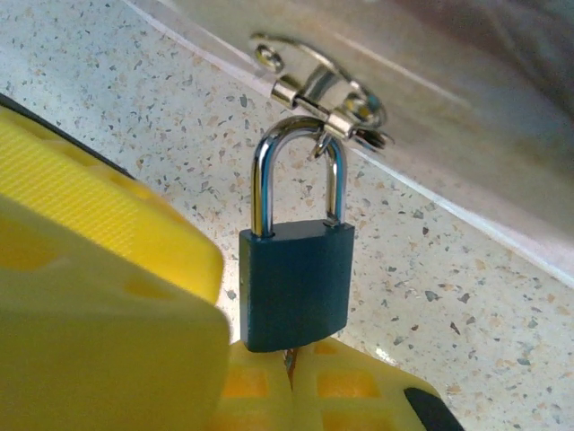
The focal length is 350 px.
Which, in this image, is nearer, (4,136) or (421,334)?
(4,136)

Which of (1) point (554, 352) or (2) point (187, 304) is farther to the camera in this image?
(1) point (554, 352)

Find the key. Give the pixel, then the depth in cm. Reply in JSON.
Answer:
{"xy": [287, 361], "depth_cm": 7.4}

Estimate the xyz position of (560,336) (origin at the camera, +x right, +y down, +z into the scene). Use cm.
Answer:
(8.0, 3.5, 10.3)

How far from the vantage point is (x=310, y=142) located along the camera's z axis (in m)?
0.127

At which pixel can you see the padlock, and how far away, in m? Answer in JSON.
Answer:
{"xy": [296, 287], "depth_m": 0.075}

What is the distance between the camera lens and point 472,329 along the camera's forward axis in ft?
0.360

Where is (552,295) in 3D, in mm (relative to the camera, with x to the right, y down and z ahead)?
(79, 23, 104)

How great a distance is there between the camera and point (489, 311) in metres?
0.109

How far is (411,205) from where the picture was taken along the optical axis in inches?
4.59

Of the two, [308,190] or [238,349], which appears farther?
[308,190]

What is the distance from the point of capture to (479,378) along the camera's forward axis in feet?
0.356

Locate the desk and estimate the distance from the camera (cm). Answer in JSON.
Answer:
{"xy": [448, 296], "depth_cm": 11.2}

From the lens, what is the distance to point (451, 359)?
0.364 feet

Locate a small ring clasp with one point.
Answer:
[332,99]

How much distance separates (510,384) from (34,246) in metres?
0.127

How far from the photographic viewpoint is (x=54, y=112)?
0.164 m

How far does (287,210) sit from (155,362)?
0.095 metres

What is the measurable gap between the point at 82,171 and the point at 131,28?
0.389ft

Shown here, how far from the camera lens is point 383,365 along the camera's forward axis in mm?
72

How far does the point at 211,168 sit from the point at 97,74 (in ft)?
0.245
